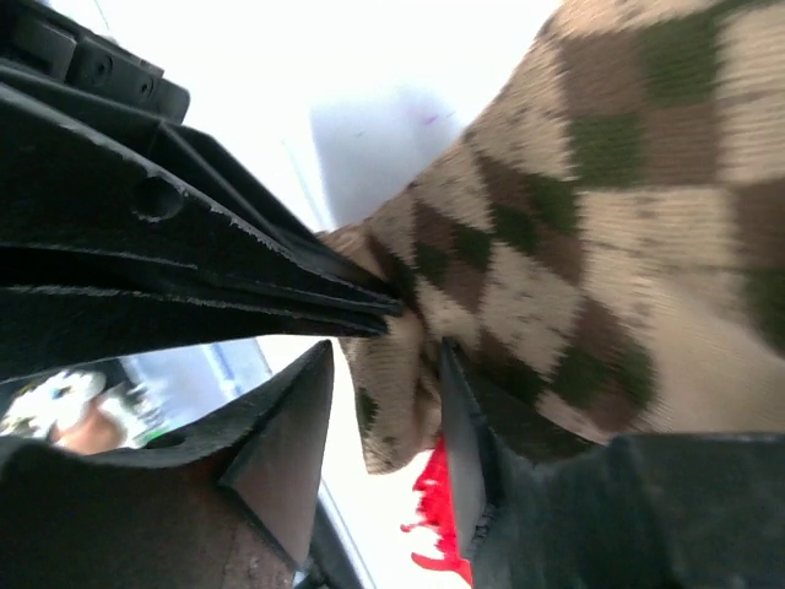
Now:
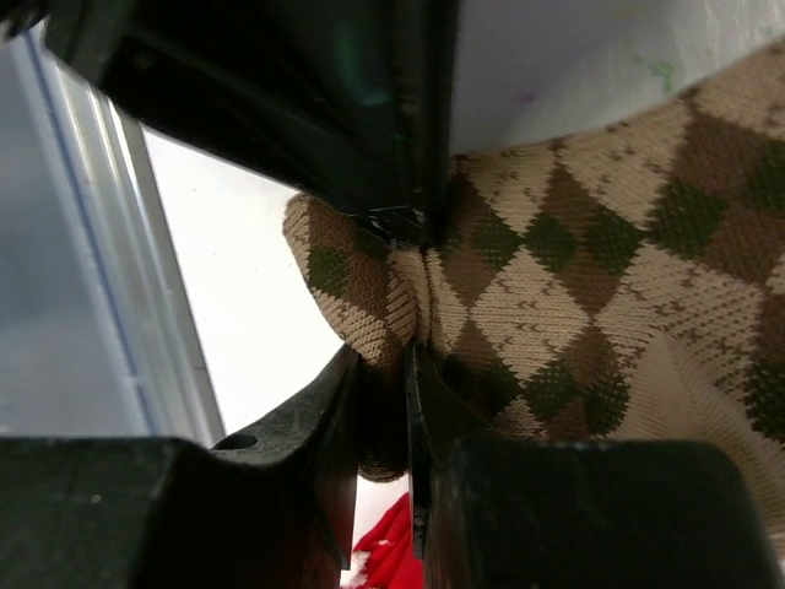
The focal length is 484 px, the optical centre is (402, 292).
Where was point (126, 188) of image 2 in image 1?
hidden
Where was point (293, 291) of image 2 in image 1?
hidden
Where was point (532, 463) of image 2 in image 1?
on the gripper
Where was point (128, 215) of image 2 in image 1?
hidden
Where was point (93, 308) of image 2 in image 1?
hidden
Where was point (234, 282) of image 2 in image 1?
hidden
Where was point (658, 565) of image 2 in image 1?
on the gripper
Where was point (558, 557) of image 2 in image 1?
on the gripper
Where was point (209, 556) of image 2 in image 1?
on the gripper
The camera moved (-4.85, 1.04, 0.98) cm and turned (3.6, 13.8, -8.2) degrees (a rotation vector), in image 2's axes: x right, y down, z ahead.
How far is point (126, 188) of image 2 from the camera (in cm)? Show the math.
Same point in image 1: hidden, so can't triangulate
Estimated depth ≈ 24.3 cm
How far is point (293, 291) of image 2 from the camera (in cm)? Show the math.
Same point in image 1: hidden, so can't triangulate
Estimated depth ≈ 19.1 cm
